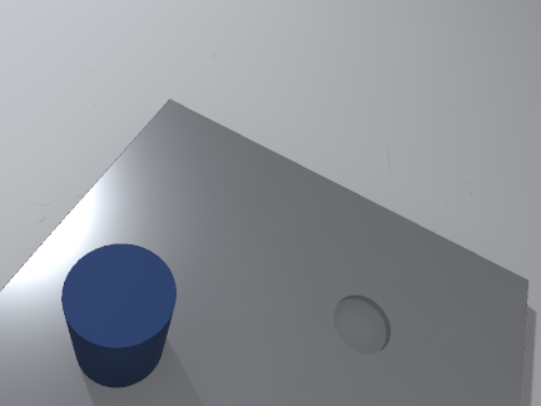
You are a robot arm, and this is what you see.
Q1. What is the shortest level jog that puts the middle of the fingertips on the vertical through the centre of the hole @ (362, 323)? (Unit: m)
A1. 0.077 m

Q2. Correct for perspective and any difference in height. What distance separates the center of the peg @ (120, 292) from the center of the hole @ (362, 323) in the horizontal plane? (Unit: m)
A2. 0.099 m

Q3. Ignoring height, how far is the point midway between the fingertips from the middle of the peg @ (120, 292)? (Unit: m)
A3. 0.059 m

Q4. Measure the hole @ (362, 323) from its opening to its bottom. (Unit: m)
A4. 0.004 m

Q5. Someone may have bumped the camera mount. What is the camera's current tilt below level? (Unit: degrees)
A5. 52°

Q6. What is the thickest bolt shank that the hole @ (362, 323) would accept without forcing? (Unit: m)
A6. 0.026 m

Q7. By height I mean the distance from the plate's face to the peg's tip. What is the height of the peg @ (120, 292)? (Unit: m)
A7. 0.047 m

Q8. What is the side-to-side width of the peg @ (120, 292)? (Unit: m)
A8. 0.032 m

